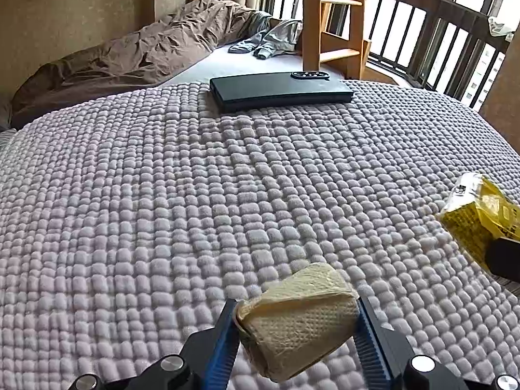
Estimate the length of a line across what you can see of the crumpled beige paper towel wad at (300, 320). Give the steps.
True size ≈ 3.2 cm
Endpoints: (280, 281), (321, 360)
Size in pixels = √((321 − 280)² + (360 − 281)²) = 89 px
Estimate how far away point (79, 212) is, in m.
0.181
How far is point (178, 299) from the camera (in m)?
0.157
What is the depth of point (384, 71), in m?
1.761
